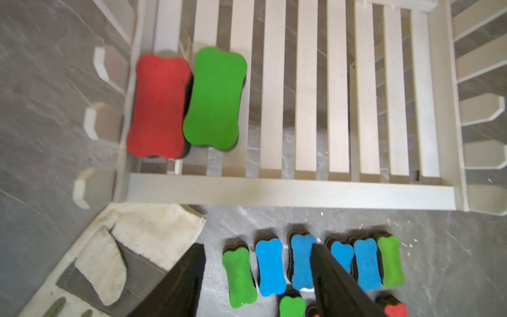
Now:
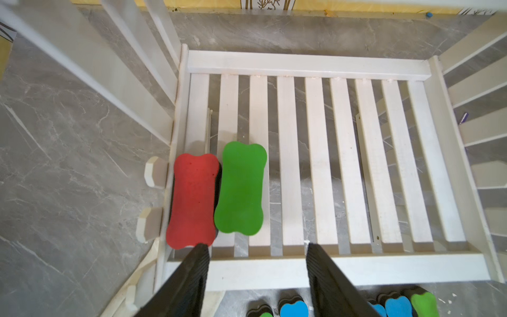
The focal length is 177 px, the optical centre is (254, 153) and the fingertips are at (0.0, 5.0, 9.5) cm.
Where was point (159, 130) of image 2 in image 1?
[117, 16]
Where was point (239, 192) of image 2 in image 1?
[212, 103]
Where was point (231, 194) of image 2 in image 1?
[203, 102]
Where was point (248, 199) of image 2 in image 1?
[223, 109]
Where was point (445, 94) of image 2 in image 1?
[449, 26]
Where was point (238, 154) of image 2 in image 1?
[214, 61]
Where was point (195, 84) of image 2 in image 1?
out of view
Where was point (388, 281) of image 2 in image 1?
[360, 205]
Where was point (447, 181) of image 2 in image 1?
[433, 119]
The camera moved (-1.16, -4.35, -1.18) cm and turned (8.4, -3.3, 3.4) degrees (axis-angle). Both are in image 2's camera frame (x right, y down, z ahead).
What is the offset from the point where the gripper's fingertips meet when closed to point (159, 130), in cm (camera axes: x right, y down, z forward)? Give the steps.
In image 1: (117, 16)
Lens distortion: small
Without the rotation = (117, 16) rotated by (-8.4, 3.3, -3.4) degrees = (138, 65)
Parallax in y = 65 - 130 = -65 px
Pixels from centre = 65 - 153 = -88 px
Depth = (focal length * move down - pixels from centre * move ahead) / parallax = (177 * (-4.35) - (-88) * (-1.18)) / (-65) = (-769.95 - 103.84) / (-65) = -873.79 / (-65) = 13.4 cm
Right of the camera = (x - centre x) * depth / focal length = (159 - 254) * 13.4 / 177 = -7.2 cm
Down from the camera = (y - centre y) * depth / focal length = (130 - 153) * 13.4 / 177 = -1.7 cm
From the fingertips = (right, down, depth) - fingertips = (-7.2, -1.7, 13.4) - (0.0, 5.0, 9.5) = (-7.2, -6.7, 3.9) cm
Between the fingers? no
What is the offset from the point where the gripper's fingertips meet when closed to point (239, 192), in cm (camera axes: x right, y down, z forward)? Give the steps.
In image 1: (212, 103)
Lens distortion: small
Without the rotation = (212, 103) rotated by (-8.4, 3.3, -3.4) degrees = (222, 133)
Parallax in y = 133 - 192 = -59 px
Pixels from centre = 133 - 153 = -20 px
Depth = (focal length * move down - pixels from centre * move ahead) / parallax = (177 * (-4.35) - (-20) * (-1.18)) / (-59) = (-769.95 - 23.6) / (-59) = -793.55 / (-59) = 13.4 cm
Right of the camera ≈ -1.2 cm
Down from the camera ≈ 2.8 cm
From the fingertips = (right, down, depth) - fingertips = (-1.2, 2.8, 13.4) - (0.0, 5.0, 9.5) = (-1.2, -2.2, 3.9) cm
Between the fingers? no
